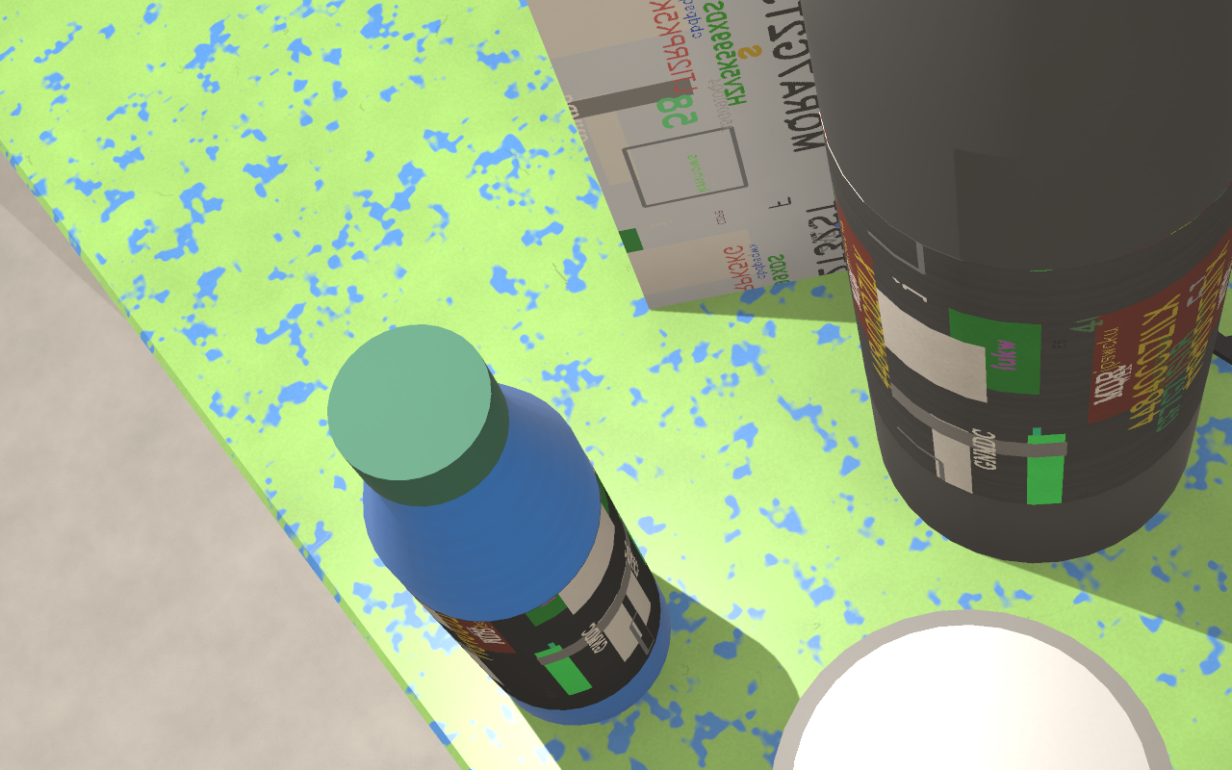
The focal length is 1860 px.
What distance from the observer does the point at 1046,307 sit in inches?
12.50

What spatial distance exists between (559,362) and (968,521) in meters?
0.12

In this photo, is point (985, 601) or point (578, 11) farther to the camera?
point (985, 601)

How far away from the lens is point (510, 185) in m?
0.51

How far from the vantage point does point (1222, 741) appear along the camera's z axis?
41.5 centimetres

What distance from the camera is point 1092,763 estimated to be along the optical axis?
0.981 feet

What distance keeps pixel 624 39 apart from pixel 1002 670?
0.15 m

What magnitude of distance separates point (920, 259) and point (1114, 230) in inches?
1.38

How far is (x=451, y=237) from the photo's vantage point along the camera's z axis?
0.51 meters

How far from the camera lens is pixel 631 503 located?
466 millimetres

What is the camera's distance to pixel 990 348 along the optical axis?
0.34 meters

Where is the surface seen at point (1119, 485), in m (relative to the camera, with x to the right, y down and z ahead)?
(0.109, 0.022, 0.402)

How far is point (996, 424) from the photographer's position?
368 millimetres

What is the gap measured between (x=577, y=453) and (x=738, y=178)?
3.97 inches

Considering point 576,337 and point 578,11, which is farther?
point 576,337

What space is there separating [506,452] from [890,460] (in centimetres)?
13.1

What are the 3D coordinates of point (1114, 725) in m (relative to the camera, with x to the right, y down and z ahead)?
(0.081, 0.055, 0.301)

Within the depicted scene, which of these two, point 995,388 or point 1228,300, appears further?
point 1228,300

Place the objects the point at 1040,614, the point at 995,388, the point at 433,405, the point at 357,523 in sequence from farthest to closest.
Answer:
the point at 357,523
the point at 1040,614
the point at 995,388
the point at 433,405

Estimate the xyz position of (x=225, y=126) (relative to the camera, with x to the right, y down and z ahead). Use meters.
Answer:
(-0.113, -0.075, 0.539)

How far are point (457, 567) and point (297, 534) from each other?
14.2 centimetres

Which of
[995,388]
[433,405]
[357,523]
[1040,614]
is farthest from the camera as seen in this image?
[357,523]

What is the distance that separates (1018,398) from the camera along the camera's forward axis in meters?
0.35
